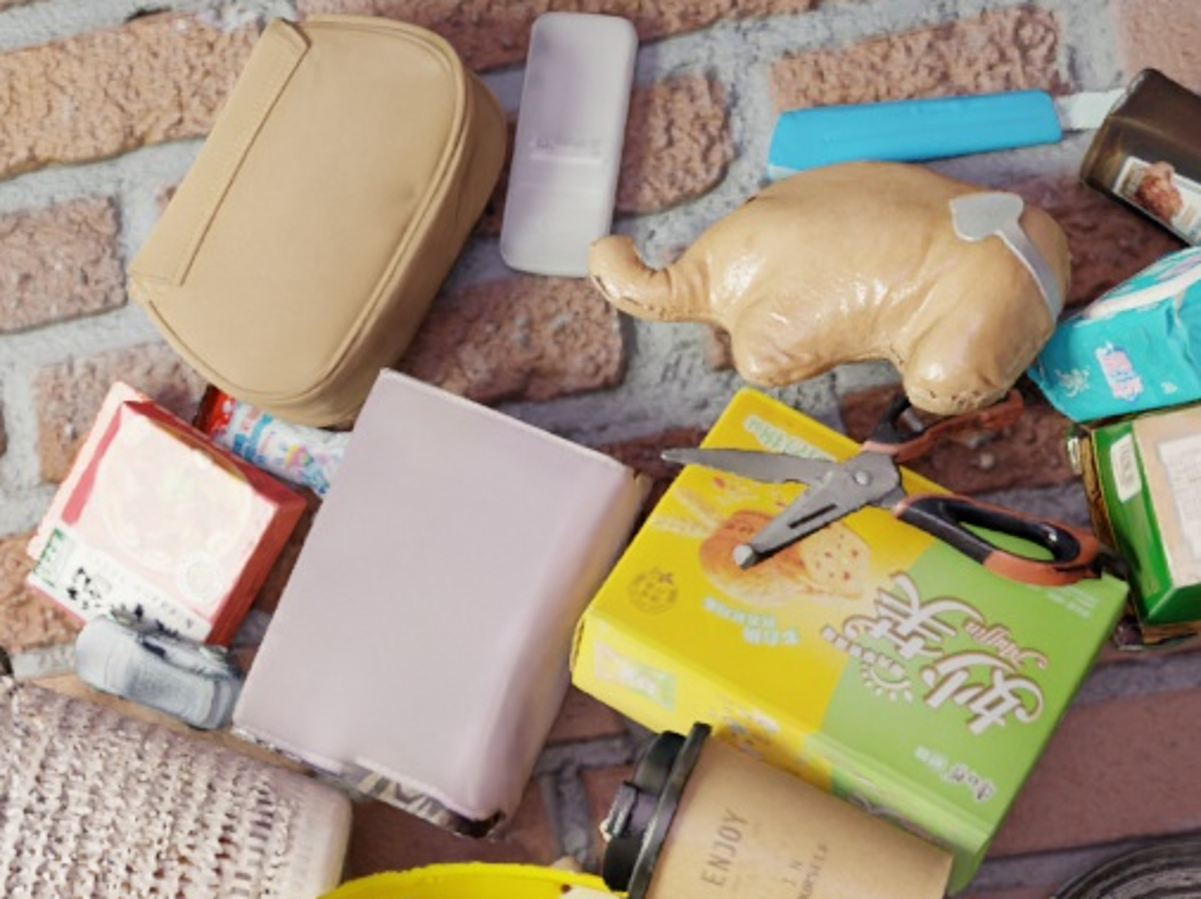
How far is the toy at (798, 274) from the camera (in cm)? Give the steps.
Endpoints: (591, 247), (1054, 329)
Real size ≈ 22.6 cm
Size in pixels = √((1054 − 591)² + (329 − 247)²) = 470 px
Focal length ≈ 2180 px
Distance from the camera = focal length × real size / size in pixels = 2180 × 22.6 / 470 = 104.8 cm
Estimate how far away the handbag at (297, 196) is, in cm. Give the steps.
Endpoints: (428, 29), (221, 392)
Real size ≈ 21.2 cm
Size in pixels = √((428 − 221)² + (392 − 29)²) = 418 px
Distance from the camera = focal length × real size / size in pixels = 2180 × 21.2 / 418 = 110.6 cm
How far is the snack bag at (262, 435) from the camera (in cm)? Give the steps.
Endpoints: (195, 419), (337, 466)
Real size ≈ 7.8 cm
Size in pixels = √((337 − 195)² + (466 − 419)²) = 150 px
Distance from the camera = focal length × real size / size in pixels = 2180 × 7.8 / 150 = 113.4 cm
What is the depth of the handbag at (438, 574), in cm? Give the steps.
Endpoints: (512, 417), (355, 791)
Real size ≈ 19.9 cm
Size in pixels = √((512 − 355)² + (791 − 417)²) = 406 px
Distance from the camera = focal length × real size / size in pixels = 2180 × 19.9 / 406 = 106.9 cm
